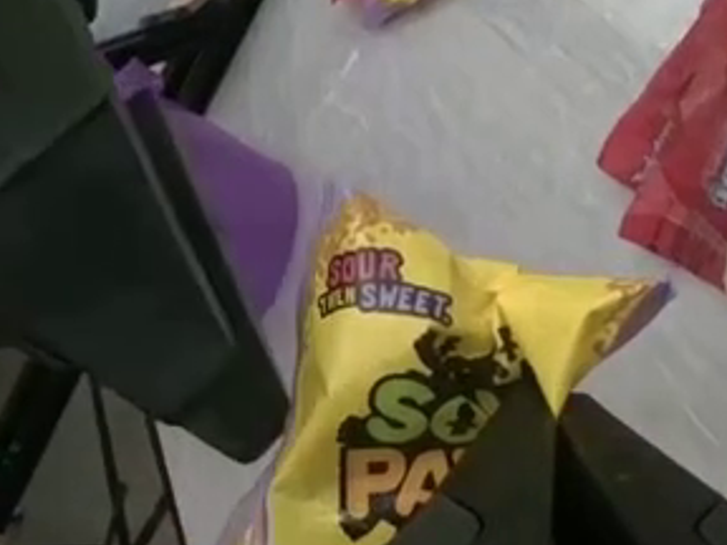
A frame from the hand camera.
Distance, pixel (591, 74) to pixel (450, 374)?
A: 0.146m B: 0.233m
B

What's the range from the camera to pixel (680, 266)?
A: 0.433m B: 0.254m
B

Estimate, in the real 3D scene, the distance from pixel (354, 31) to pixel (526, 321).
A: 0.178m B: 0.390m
B

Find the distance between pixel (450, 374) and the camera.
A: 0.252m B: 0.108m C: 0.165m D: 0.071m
B

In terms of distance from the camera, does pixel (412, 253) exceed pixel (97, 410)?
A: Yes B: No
B

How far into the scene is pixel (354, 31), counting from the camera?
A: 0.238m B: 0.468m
B

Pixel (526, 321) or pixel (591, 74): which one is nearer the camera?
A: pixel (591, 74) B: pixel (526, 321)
B

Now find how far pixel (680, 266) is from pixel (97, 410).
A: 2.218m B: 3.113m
B

